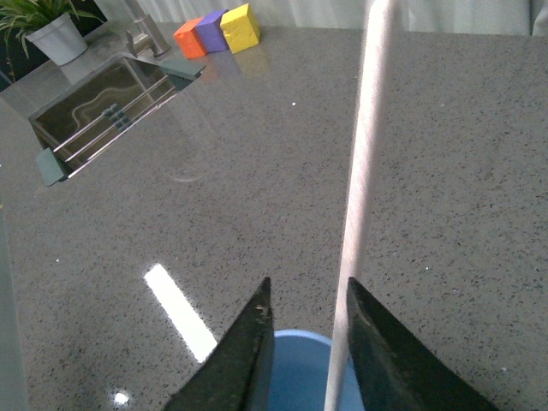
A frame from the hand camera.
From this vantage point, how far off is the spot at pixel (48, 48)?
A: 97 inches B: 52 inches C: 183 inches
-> B
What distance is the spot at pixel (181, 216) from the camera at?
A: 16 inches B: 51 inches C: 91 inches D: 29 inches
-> A
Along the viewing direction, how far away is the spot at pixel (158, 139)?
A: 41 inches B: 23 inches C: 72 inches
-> B
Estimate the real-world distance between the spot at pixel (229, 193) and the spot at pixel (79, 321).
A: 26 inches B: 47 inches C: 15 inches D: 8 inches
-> D
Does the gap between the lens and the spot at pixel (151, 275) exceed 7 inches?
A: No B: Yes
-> B
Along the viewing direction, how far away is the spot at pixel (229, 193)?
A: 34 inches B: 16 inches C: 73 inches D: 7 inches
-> B
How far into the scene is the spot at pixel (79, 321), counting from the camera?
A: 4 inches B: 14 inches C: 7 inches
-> B
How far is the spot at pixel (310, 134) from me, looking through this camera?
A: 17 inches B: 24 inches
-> A
